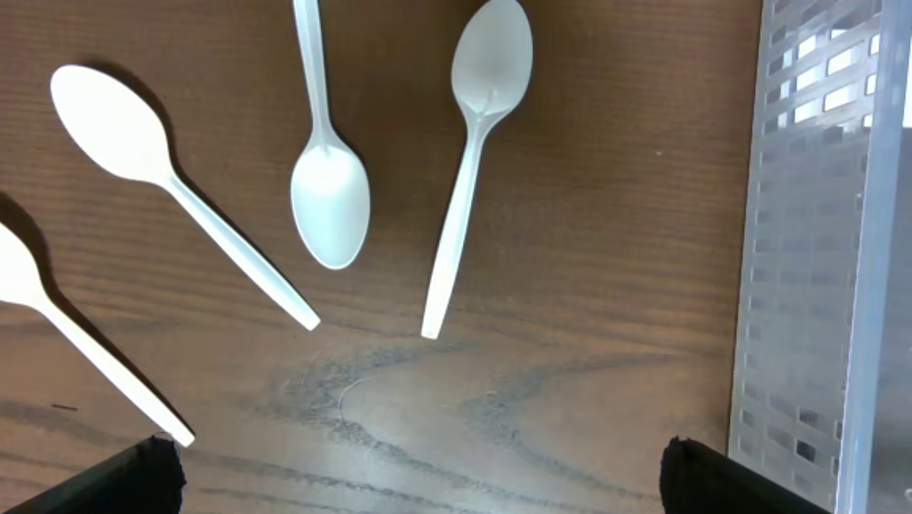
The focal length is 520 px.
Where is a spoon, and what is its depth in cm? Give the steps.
Pixel: (111, 120)
Endpoints: (58, 69), (315, 327)
Apparent size = √((315 - 58)² + (327 - 69)²) = 364 px
Physical size ≈ 17.2 cm
Depth = focal length × physical size / apparent size = 520 × 17.2 / 364 = 24.6 cm
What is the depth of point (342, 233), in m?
0.248
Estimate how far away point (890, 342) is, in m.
0.249
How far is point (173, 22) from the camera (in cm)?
25.0
